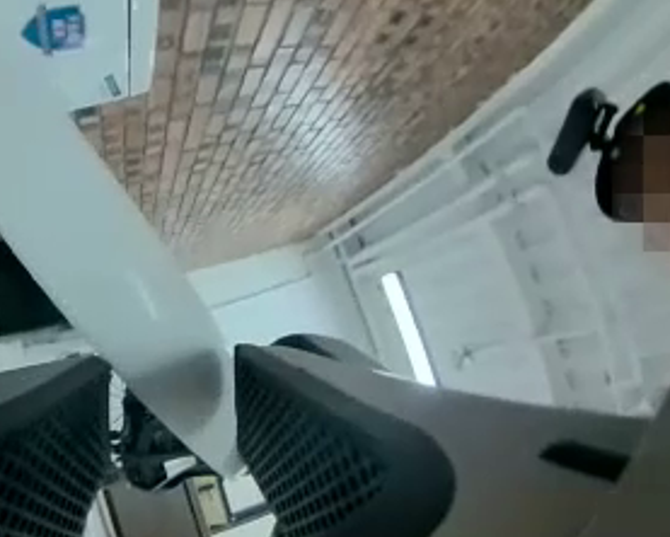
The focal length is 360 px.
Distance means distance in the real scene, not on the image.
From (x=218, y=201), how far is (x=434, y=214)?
5.249 feet

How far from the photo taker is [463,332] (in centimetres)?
318.4

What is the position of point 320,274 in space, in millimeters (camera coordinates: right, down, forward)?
(-141, 62, 3833)

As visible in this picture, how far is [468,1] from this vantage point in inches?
36.47

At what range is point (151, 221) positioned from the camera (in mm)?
1536

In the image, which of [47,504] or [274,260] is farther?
[274,260]

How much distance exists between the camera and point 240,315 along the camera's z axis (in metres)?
3.325

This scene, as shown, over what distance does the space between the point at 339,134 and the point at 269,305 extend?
2.308 meters

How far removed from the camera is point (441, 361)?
3.488 meters

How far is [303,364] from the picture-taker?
95 mm

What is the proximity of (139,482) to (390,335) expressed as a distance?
268.7cm

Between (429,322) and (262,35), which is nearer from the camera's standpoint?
(262,35)

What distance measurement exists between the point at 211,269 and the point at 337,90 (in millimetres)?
2497

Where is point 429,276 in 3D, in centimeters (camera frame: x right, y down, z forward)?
(79.5, 8.1, 333.8)

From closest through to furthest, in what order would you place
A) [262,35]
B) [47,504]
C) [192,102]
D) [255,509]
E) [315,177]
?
[47,504] < [262,35] < [192,102] < [315,177] < [255,509]

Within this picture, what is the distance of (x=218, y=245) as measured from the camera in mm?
2562

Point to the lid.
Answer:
(3, 124)

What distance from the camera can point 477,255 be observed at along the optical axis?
2866mm
